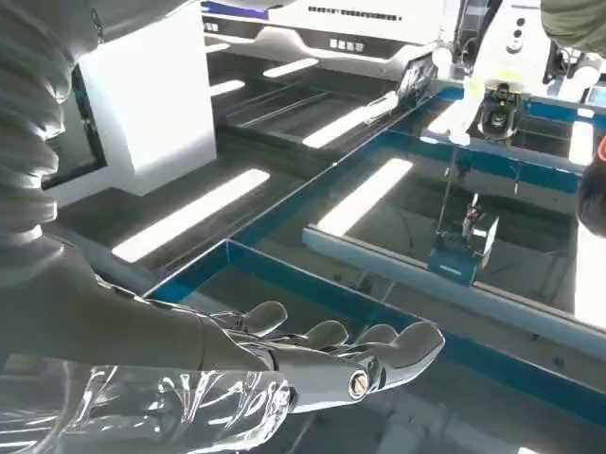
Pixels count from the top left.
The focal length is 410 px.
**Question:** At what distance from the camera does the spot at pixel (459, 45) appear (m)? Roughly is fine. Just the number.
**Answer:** 2.03

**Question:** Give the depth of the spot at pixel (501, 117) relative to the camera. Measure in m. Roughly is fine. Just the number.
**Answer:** 2.03

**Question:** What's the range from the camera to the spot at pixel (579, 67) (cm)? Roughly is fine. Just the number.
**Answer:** 175

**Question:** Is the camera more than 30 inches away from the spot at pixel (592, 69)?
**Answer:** Yes.

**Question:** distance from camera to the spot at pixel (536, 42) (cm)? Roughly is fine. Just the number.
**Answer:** 173

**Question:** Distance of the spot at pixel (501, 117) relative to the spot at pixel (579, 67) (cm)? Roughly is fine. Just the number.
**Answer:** 39

